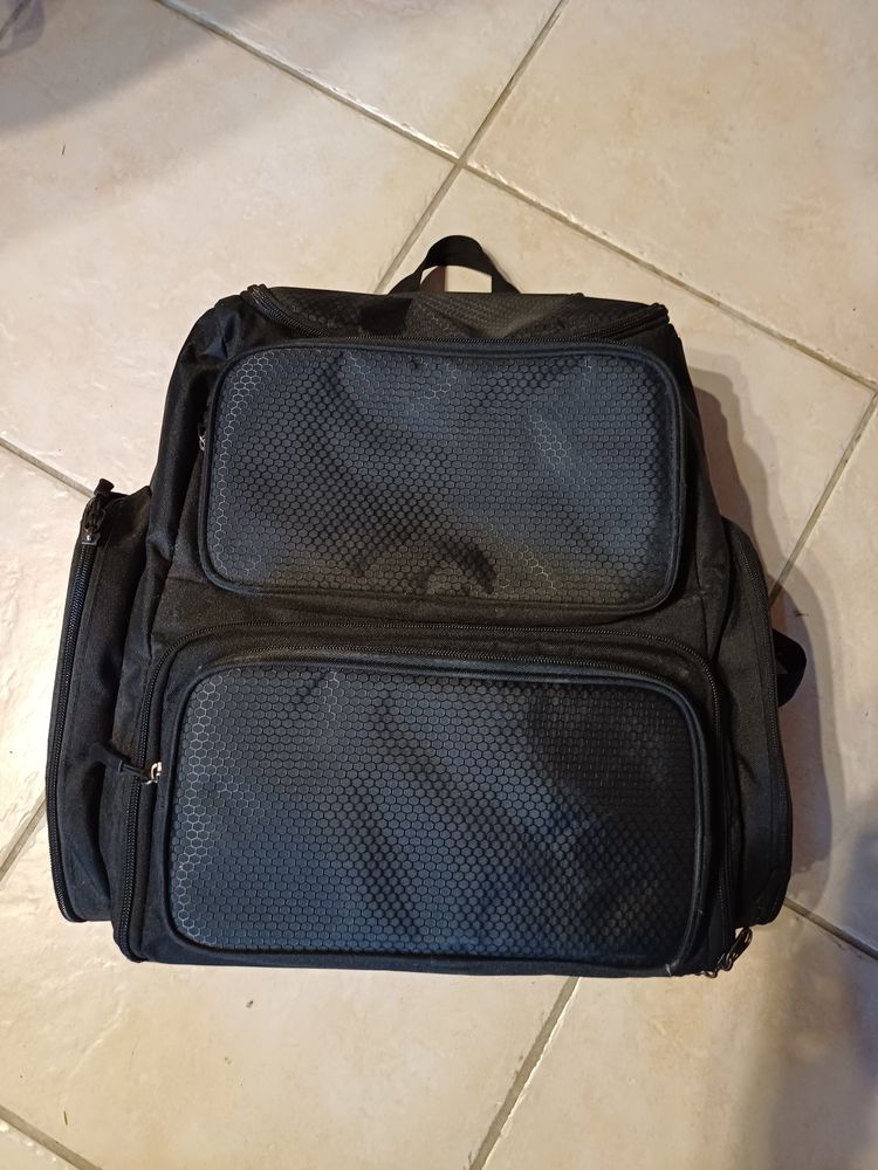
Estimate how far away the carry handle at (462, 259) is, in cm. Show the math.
Opposite edges: (390, 289), (518, 289)
Real span ≈ 8.4 cm
Span in pixels = 518 - 390 = 128 px
Focal length ≈ 840 px
Distance = focal length · real span / span in pixels = 840 · 8.4 / 128 = 55.1 cm
